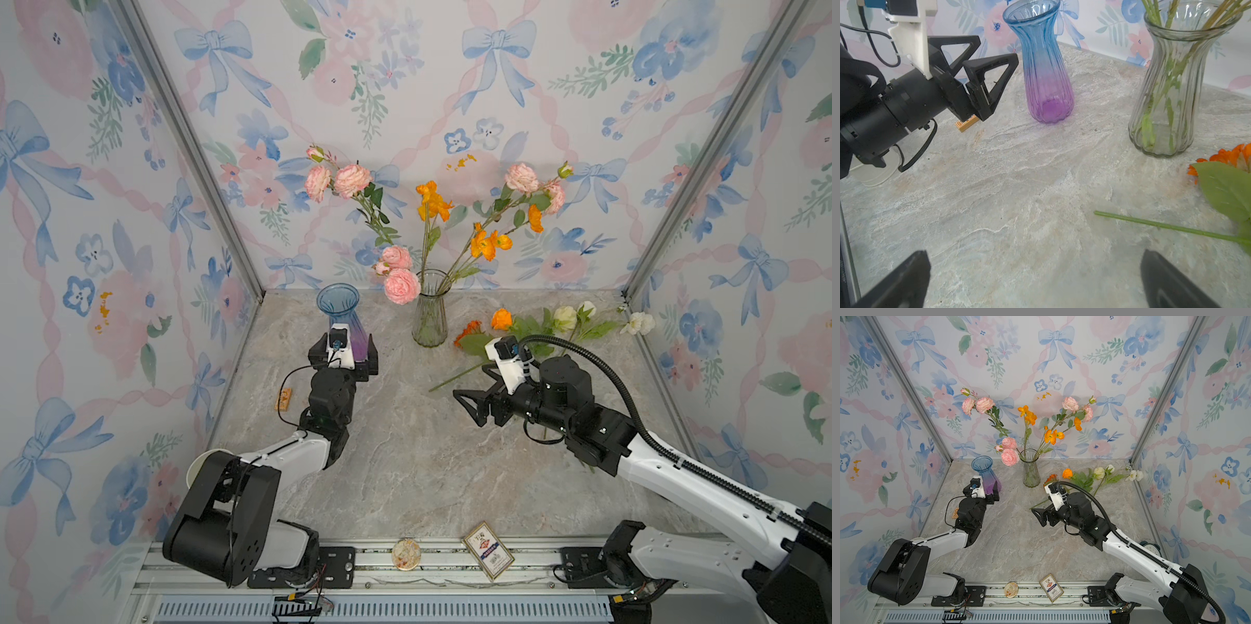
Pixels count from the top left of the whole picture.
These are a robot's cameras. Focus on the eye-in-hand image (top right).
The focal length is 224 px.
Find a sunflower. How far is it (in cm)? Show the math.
Location: (1245, 157)
Endpoints: (1240, 168), (1249, 143)
Size in pixels = sqrt((1249 - 1240)^2 + (168 - 143)^2) = 27 px
True size ≈ 3.5 cm
Distance from the camera = focal length * true size / size in pixels = 224 * 3.5 / 27 = 29.0 cm
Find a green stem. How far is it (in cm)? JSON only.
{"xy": [1182, 229], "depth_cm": 31.5}
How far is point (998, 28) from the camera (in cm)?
74.6
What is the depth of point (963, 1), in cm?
63.7
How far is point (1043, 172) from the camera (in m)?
0.43
